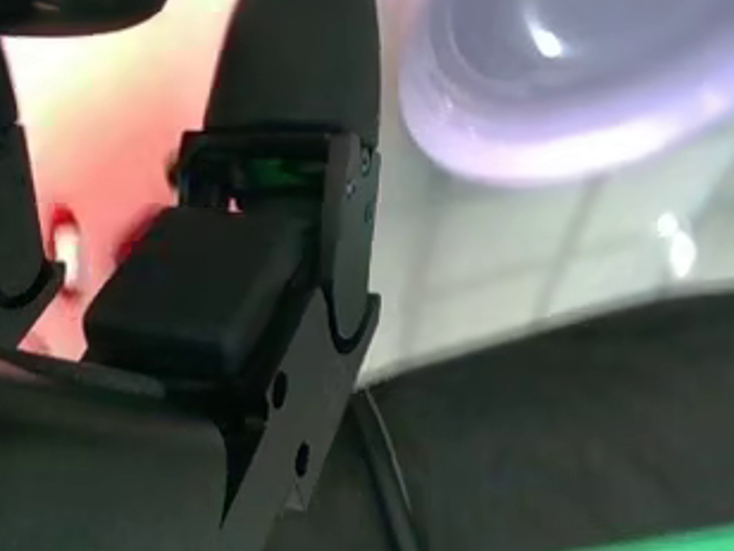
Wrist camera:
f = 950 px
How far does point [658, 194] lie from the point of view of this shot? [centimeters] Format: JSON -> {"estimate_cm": 50.8}
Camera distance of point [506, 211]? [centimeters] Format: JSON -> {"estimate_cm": 46.1}
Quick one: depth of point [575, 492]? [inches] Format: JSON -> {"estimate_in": 35.8}
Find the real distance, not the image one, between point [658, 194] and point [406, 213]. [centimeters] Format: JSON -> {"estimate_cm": 15.6}
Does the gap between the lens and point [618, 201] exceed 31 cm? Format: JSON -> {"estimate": true}
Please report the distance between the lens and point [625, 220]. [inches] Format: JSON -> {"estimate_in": 20.4}
